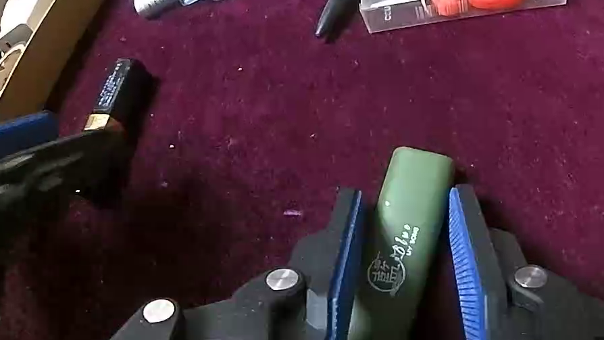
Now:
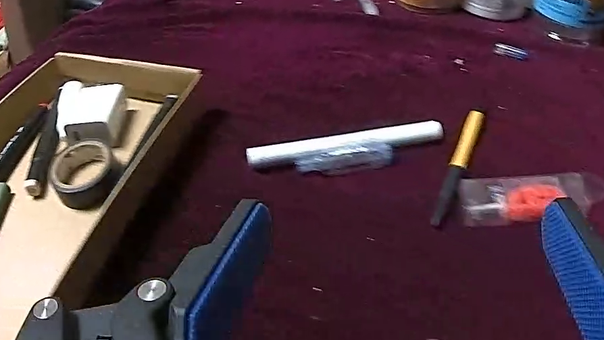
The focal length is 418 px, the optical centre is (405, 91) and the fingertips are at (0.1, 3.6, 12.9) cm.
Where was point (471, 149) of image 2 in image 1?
out of view
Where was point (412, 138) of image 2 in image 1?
out of view
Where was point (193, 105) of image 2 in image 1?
out of view
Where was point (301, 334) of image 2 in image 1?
[148, 207]
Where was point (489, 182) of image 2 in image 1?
out of view
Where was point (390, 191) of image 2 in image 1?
[281, 2]
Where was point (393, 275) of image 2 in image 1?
[249, 113]
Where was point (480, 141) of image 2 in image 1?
out of view
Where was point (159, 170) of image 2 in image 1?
[69, 47]
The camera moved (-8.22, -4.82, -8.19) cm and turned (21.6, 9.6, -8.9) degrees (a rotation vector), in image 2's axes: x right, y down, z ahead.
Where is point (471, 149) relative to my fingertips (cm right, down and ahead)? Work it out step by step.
In image 1: out of view, so can't triangulate
Depth by eye ~ 29.8 cm
Right of the camera = (x - centre x) * depth / focal length = (471 - 405) * 29.8 / 418 = 4.7 cm
Down from the camera = (y - centre y) * depth / focal length = (149 - 91) * 29.8 / 418 = 4.1 cm
From the fingertips = (right, down, depth) - fingertips = (4.7, 4.1, 29.8) - (0.1, 3.6, 12.9) = (4.6, 0.5, 16.9) cm
If I closed now, would that point be between the fingertips? no
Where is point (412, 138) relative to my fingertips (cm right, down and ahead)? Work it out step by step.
In image 1: out of view, so can't triangulate
Depth by eye ~ 30.1 cm
Right of the camera = (x - centre x) * depth / focal length = (412 - 405) * 30.1 / 418 = 0.5 cm
Down from the camera = (y - centre y) * depth / focal length = (138 - 91) * 30.1 / 418 = 3.4 cm
From the fingertips = (right, down, depth) - fingertips = (0.5, 3.4, 30.1) - (0.1, 3.6, 12.9) = (0.4, -0.2, 17.2) cm
If I closed now, would that point be between the fingertips? no
